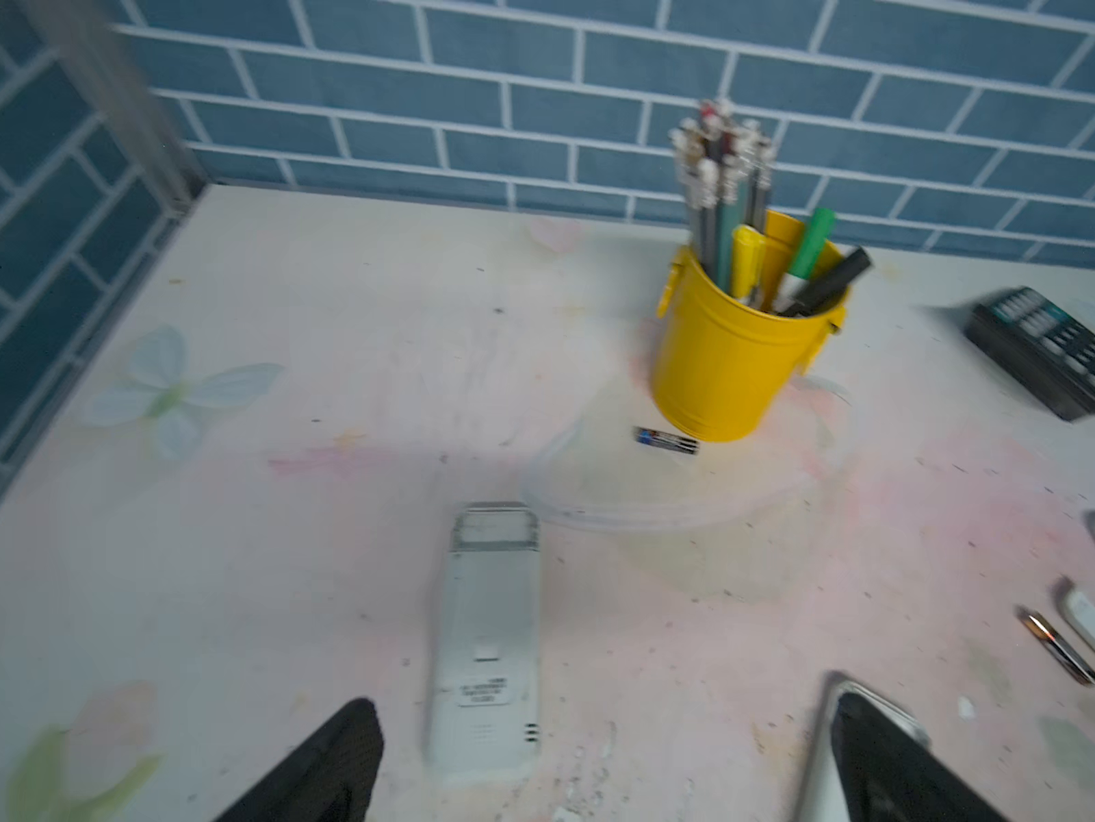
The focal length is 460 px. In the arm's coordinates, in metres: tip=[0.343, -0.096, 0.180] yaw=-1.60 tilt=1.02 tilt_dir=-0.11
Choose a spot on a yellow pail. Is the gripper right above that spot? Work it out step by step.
Yellow pail: at (734, 352)
Where the gripper would land: (551, 741)
Error right in the image: about 0.096 m
Error up in the image: about 0.181 m
Image right, in the arm's axes = (cos(yaw), sin(yaw)) = (cos(-1.60), sin(-1.60)) = (-0.029, -1.000)
Image up, in the arm's axes = (-sin(yaw), cos(yaw)) = (1.000, -0.029)
Move = error right * image right + error up * image up = 0.096 * (-0.029, -1.000) + 0.181 * (1.000, -0.029) = (0.178, -0.101) m
Target = tip + move = (0.343, -0.096) + (0.178, -0.101) = (0.521, -0.197) m
Length of the move = sqrt(0.178^2 + (-0.101)^2) = 0.205 m
Lined up (within 0.02 m)? 0.205 >= 0.02, so no
